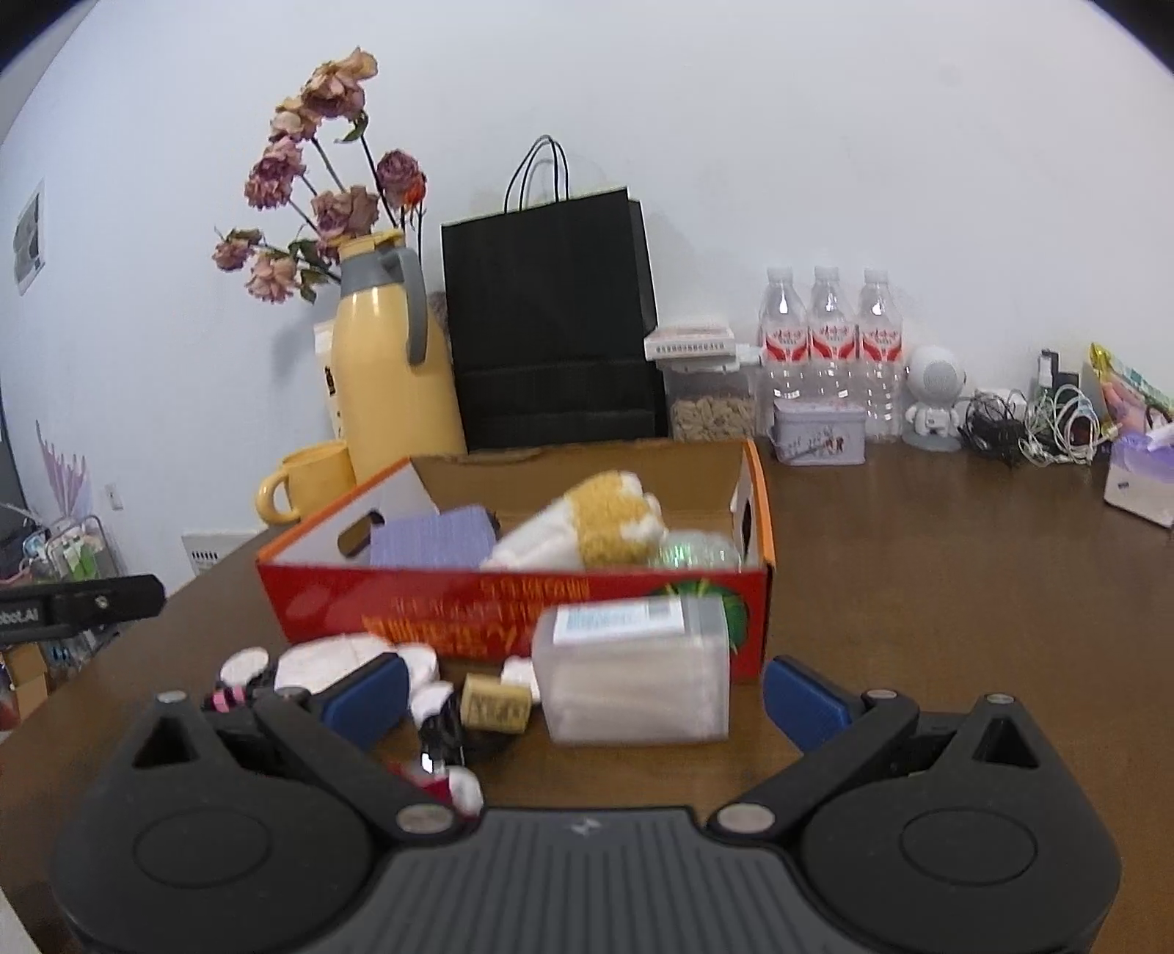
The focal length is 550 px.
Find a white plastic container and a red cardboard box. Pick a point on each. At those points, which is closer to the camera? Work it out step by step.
White plastic container: pixel (625, 671), depth ≈ 22.7 cm
Red cardboard box: pixel (320, 581), depth ≈ 31.1 cm
Compare the depths: 22.7 < 31.1
Answer: white plastic container
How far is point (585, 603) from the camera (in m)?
0.27
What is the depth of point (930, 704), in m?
0.23
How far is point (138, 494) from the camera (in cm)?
114.0
